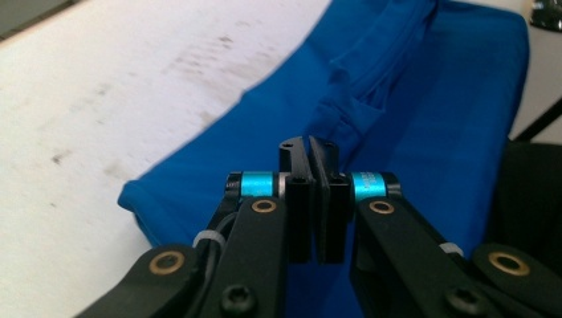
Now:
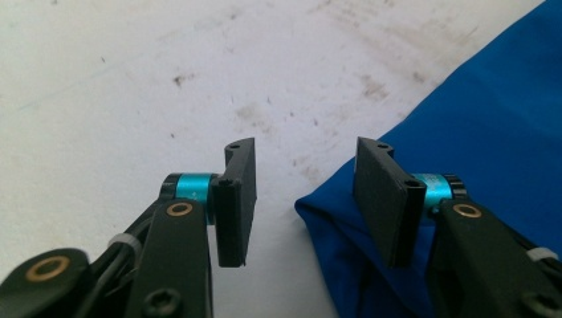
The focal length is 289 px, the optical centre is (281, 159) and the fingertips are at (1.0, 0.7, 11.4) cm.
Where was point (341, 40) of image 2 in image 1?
[187, 88]
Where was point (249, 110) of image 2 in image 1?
[114, 166]
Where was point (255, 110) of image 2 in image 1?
[118, 165]
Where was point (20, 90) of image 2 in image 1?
out of view
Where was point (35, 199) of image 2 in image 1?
out of view
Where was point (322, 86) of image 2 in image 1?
[170, 130]
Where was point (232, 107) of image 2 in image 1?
[100, 168]
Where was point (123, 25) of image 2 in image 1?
[7, 125]
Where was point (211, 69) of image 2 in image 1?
[84, 142]
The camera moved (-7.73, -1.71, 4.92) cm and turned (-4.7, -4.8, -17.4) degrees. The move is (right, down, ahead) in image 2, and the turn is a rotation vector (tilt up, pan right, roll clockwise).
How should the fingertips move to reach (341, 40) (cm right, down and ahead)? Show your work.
Same point in image 1: (187, 88)
Lens distortion: small
Corrected for the turn = (187, 88) rotated by (4.7, 4.8, 17.4) degrees = (240, 43)
Shift in x = 240 - 341 = -101 px
Pixels from centre = 240 - 281 = -41 px
Depth = (focal length × move right - pixels from centre × move ahead) / shift = (289 × (-7.73) - (-41) × 4.92) / (-101) = (-2233.97 - (-201.72)) / (-101) = -2032.25 / (-101) = 20.1 cm
Right of the camera = (x - centre x) × depth / focal length = (341 - 281) × 20.1 / 289 = 4.2 cm
Down from the camera = (y - centre y) × depth / focal length = (40 - 159) × 20.1 / 289 = -8.3 cm
Offset = (right, down, depth) - fingertips = (4.2, -8.3, 20.1) - (1.0, 0.7, 11.4) = (3.2, -9.0, 8.7) cm
If I closed now, would that point be between the fingertips? no
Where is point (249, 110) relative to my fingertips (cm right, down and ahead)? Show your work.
Same point in image 1: (114, 166)
Lens distortion: small
Corrected for the turn = (114, 166) rotated by (4.7, 4.8, 17.4) degrees = (152, 98)
Shift in x = 152 - 249 = -97 px
Pixels from centre = 152 - 281 = -129 px
Depth = (focal length × move right - pixels from centre × move ahead) / shift = (289 × (-7.73) - (-129) × 4.92) / (-97) = (-2233.97 - (-634.68)) / (-97) = -1599.29 / (-97) = 16.5 cm
Right of the camera = (x - centre x) × depth / focal length = (249 - 281) × 16.5 / 289 = -1.8 cm
Down from the camera = (y - centre y) × depth / focal length = (110 - 159) × 16.5 / 289 = -2.8 cm
Offset = (right, down, depth) - fingertips = (-1.8, -2.8, 16.5) - (1.0, 0.7, 11.4) = (-2.8, -3.5, 5.1) cm
If I closed now, would that point be between the fingertips? no
